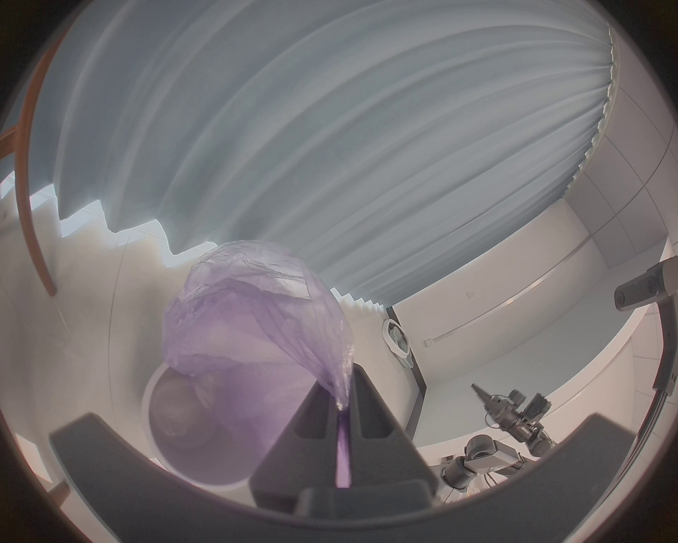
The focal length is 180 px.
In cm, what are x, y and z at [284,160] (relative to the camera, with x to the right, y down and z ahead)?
(-14.3, -28.9, 41.7)

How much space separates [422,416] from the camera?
1176 mm

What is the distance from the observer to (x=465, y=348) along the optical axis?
63.27 inches

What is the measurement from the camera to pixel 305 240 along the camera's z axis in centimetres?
66.1

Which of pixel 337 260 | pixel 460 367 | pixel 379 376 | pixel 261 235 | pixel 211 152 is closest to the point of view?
pixel 211 152

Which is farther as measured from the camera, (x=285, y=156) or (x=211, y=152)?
(x=285, y=156)

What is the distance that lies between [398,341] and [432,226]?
1.267 metres

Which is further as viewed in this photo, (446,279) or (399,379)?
(446,279)

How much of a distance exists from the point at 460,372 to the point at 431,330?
0.566 meters

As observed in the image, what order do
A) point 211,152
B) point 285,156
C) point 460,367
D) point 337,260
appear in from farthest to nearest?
point 460,367
point 337,260
point 285,156
point 211,152

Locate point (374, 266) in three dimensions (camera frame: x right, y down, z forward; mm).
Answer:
(203, -33, 1051)

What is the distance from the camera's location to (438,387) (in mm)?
1558

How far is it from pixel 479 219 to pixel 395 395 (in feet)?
4.377

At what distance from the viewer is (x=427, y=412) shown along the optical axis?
3.959 ft

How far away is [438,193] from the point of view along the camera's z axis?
2.211 ft

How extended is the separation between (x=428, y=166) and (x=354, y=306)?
1.118 meters

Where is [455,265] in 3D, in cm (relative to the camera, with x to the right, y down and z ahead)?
(109.5, -6.5, 156.4)

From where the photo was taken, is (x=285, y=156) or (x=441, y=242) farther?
(x=441, y=242)

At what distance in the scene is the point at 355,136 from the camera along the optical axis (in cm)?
39.0

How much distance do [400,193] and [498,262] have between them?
1.795 metres

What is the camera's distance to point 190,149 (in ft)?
0.915

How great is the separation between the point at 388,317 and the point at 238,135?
2017 millimetres

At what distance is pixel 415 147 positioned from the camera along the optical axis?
486mm
